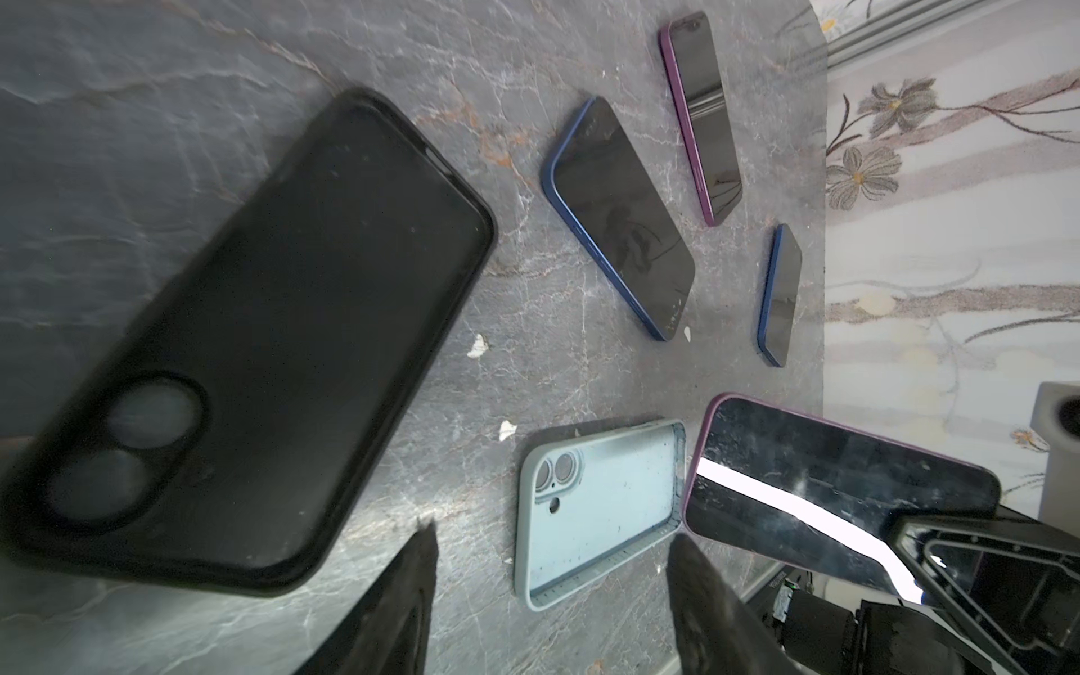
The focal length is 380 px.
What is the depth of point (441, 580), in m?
0.160
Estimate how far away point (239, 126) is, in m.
0.116
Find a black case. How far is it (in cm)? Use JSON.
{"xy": [238, 521], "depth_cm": 11.3}
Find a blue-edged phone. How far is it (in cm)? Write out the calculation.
Pixel: (785, 263)
Edges: (769, 361), (791, 230)
Size in the image = √((791 − 769)² + (361 − 230)²) = 133 px
Physical size ≈ 15.2 cm
Depth = focal length × physical size / size in the image = 380 × 15.2 / 133 = 43.4 cm
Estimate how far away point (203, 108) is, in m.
0.111
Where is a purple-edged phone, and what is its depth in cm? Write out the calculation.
Pixel: (800, 488)
Edges: (818, 571), (859, 431)
Size in the image = √((859 − 818)² + (571 − 431)²) = 146 px
Physical size ≈ 6.8 cm
Depth = focal length × physical size / size in the image = 380 × 6.8 / 146 = 17.7 cm
